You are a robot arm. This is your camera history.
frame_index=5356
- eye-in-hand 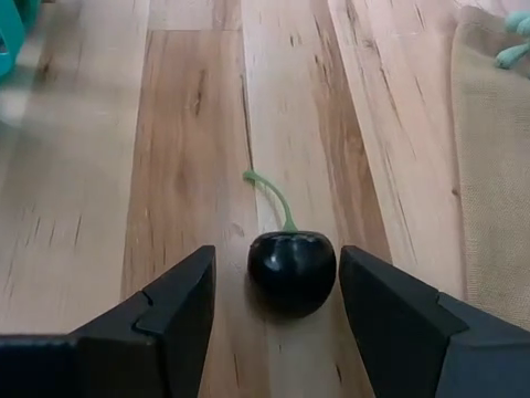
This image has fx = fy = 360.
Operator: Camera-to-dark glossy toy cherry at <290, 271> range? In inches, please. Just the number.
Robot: 3.9
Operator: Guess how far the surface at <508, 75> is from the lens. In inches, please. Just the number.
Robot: 6.1
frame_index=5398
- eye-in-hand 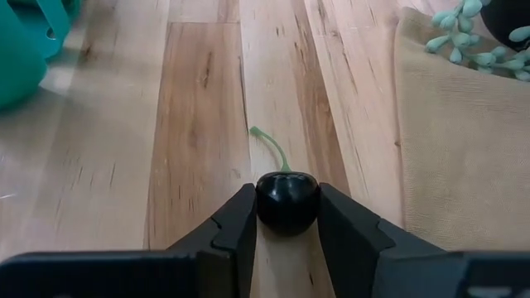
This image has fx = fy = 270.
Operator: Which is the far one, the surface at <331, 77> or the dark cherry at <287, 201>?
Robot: surface at <331, 77>
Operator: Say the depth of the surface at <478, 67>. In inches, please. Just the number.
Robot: 6.0
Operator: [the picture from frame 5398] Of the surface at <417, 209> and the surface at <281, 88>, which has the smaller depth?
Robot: surface at <417, 209>
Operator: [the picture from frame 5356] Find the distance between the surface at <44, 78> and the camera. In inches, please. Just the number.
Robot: 5.6
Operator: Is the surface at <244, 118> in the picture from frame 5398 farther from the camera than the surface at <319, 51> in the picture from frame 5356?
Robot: no
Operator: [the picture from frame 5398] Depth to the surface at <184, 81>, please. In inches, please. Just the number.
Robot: 5.6
